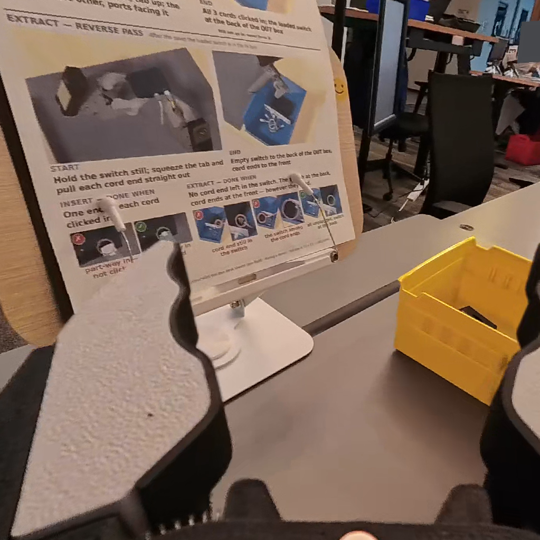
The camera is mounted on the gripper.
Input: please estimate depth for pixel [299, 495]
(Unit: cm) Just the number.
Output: 36.6
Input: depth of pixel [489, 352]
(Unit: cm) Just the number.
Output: 41.2
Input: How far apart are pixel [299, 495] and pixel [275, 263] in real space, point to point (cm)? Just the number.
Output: 20.3
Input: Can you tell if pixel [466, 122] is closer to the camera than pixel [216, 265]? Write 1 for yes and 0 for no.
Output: 0
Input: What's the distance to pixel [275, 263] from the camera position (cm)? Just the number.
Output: 41.4
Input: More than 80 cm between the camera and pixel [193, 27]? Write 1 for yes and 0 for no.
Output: 0
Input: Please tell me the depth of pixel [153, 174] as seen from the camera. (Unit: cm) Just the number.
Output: 34.9
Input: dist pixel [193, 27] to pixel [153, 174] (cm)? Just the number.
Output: 12.5
